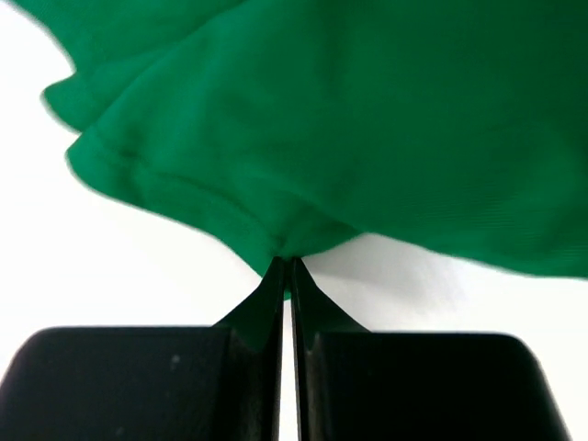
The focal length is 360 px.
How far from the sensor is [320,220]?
0.426ft

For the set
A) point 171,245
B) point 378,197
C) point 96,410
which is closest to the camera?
point 96,410

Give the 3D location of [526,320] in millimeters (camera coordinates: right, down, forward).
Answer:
(81, 34, 124)

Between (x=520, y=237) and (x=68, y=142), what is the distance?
19.1 cm

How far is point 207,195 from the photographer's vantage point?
0.143 metres

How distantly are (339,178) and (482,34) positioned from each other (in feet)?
0.184

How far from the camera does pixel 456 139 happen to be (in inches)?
4.23

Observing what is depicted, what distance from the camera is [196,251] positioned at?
0.169 meters

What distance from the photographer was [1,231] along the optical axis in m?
0.223

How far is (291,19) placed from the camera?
106 millimetres

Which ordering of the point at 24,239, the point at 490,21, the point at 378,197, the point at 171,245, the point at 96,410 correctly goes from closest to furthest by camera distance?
the point at 96,410 → the point at 490,21 → the point at 378,197 → the point at 171,245 → the point at 24,239

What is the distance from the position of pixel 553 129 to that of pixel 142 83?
13.5cm

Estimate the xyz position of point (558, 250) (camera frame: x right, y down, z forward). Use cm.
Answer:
(7.9, 0.8, 10.7)

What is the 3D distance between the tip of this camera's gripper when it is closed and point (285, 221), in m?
0.025

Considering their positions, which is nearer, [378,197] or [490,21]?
[490,21]

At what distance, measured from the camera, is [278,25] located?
107 mm

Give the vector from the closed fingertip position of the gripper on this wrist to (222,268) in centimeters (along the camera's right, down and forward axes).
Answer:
(-3.0, 0.3, 1.8)

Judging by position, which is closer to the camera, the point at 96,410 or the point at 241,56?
the point at 96,410

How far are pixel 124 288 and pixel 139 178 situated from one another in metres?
0.082

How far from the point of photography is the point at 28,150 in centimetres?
18.3

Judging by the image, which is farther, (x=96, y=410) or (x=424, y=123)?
(x=424, y=123)

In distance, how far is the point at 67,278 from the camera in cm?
21.7

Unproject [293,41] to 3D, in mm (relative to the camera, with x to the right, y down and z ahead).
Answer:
(0, -54, 108)

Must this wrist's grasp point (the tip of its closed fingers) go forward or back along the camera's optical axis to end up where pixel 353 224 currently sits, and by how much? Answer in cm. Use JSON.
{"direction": "back", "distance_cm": 2.3}

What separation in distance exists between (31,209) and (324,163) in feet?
0.591

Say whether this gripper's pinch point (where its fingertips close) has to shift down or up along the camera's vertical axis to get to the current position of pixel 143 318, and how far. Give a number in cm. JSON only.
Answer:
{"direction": "down", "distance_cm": 3.7}

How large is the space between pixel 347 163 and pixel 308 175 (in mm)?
13
